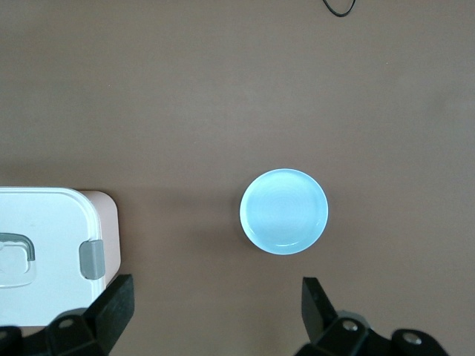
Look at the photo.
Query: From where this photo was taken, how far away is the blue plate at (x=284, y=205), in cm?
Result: 61.4
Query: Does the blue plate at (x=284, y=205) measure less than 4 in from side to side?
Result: nope
